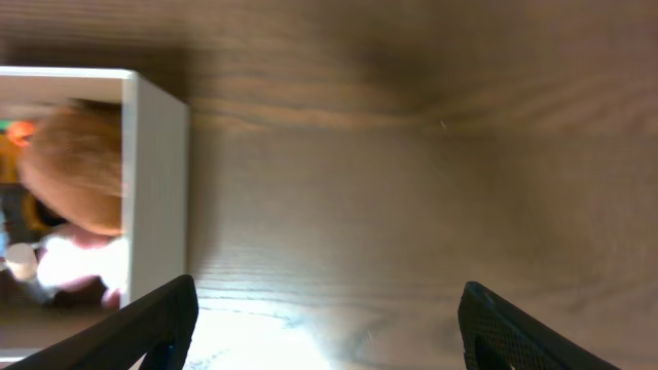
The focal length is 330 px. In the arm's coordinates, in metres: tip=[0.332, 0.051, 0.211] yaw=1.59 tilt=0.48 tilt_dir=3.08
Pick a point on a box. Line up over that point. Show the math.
Box: at (35, 327)
Going straight down, the gripper lands at: (317, 232)
Error right in the picture ≈ -0.214 m
Error up in the picture ≈ -0.068 m
Picture right, in the arm's axes = (cos(yaw), sin(yaw)) = (cos(1.59), sin(1.59)) = (-0.019, 1.000)
Picture up, in the arm's axes = (-sin(yaw), cos(yaw)) = (-1.000, -0.019)
Move = error right × picture right + error up × picture up = -0.214 × (-0.019, 1.000) + (-0.068) × (-1.000, -0.019) = (0.072, -0.213) m
New position = tip + move = (0.332, 0.051) + (0.072, -0.213) = (0.404, -0.162) m
Distance to move = √(0.072² + (-0.213)²) = 0.225 m
Lined up before moving (within 0.02 m)? 0.225 ≥ 0.02, so no
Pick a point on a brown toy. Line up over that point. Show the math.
Brown toy: at (69, 158)
Going straight down, the gripper lands at: (317, 232)
Error right in the picture ≈ -0.167 m
Error up in the picture ≈ 0.056 m
Picture right, in the arm's axes = (cos(yaw), sin(yaw)) = (cos(1.59), sin(1.59)) = (-0.019, 1.000)
Picture up, in the arm's axes = (-sin(yaw), cos(yaw)) = (-1.000, -0.019)
Move = error right × picture right + error up × picture up = -0.167 × (-0.019, 1.000) + 0.056 × (-1.000, -0.019) = (-0.053, -0.168) m
New position = tip + move = (0.332, 0.051) + (-0.053, -0.168) = (0.279, -0.117) m
Distance to move = √((-0.053)² + (-0.168)²) = 0.176 m
Lined up before moving (within 0.02 m)? 0.176 ≥ 0.02, so no
